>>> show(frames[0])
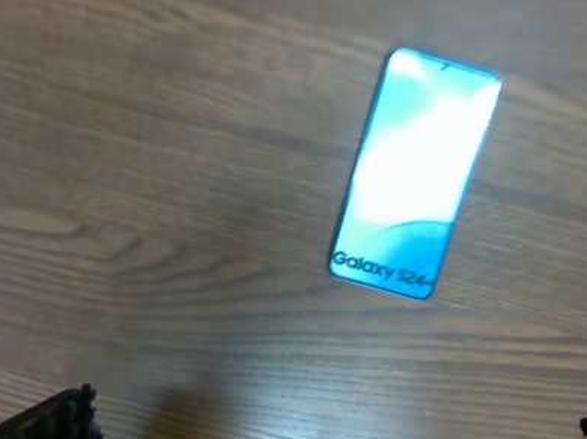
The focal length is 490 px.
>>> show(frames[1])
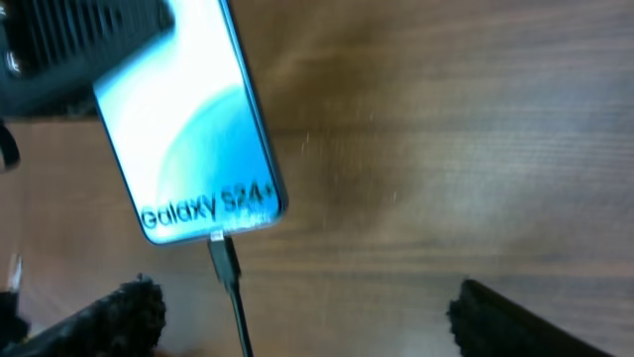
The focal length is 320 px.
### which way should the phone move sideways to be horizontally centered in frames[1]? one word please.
Right

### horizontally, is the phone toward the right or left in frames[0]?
Right

